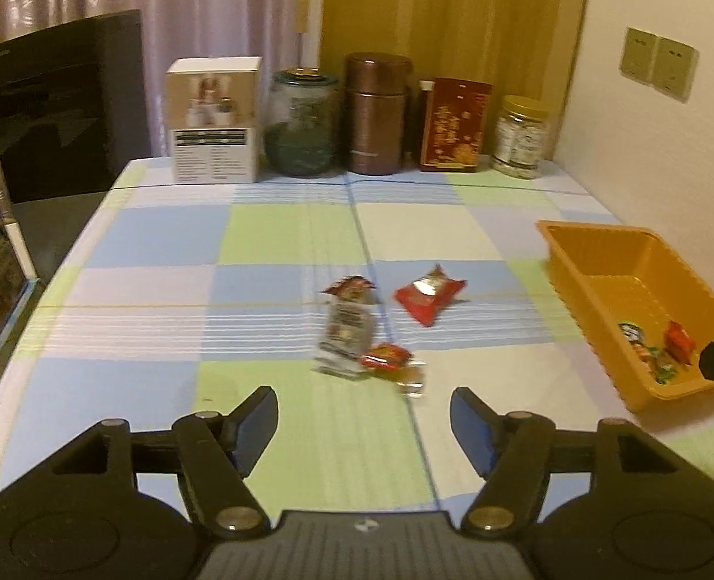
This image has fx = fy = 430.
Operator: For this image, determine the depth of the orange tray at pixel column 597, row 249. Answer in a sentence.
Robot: I'd say 494 mm.
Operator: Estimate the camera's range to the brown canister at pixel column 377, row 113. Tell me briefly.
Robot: Estimated at 641 mm.
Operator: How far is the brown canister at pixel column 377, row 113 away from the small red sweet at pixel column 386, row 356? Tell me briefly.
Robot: About 435 mm apart.
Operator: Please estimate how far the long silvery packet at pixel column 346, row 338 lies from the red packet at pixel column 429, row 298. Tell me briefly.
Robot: Looks like 100 mm.
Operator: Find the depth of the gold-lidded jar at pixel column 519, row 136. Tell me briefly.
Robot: Somewhere near 698 mm.
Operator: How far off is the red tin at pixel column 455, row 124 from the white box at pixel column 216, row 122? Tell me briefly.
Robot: 385 mm
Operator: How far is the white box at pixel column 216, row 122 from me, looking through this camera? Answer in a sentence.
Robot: The depth is 576 mm.
